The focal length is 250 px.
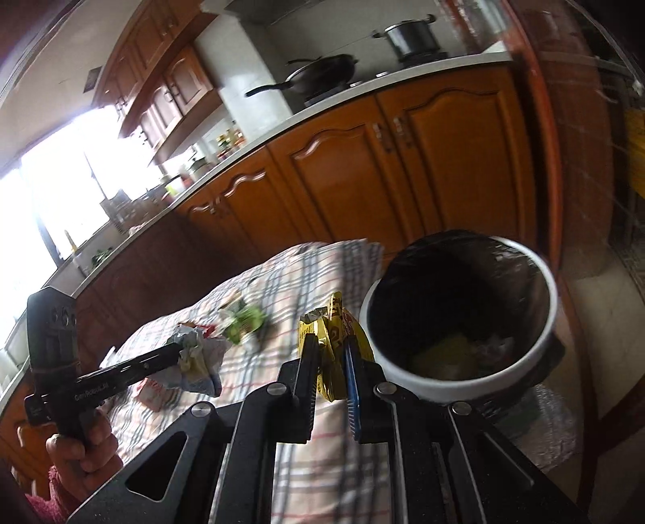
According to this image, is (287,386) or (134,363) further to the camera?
(134,363)

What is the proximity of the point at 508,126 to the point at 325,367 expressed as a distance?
33.78 inches

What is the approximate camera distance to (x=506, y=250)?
234 millimetres

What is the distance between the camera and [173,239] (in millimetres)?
1372

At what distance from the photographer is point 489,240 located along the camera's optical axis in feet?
0.815

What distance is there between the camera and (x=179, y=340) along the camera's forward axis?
18.5 centimetres

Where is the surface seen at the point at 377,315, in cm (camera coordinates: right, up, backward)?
(5.5, -4.3, -26.3)

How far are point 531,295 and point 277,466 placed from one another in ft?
1.030

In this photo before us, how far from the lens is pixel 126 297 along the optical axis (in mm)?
1092

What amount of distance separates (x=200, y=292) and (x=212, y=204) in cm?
60.9

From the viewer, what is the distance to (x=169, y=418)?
0.281 m

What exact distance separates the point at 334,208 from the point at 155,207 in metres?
1.495

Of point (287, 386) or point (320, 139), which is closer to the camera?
point (287, 386)

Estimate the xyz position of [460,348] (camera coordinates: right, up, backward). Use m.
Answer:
(0.183, -0.101, -0.295)

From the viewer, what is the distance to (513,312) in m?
0.251

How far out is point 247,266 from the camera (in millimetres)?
1413

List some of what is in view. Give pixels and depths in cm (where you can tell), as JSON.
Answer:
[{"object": "checked cloth", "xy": [281, 282], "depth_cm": 45.5}, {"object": "yellow wrapper", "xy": [334, 334], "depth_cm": 11.8}, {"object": "white bin", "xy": [536, 346]}]

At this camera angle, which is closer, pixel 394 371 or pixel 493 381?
pixel 493 381
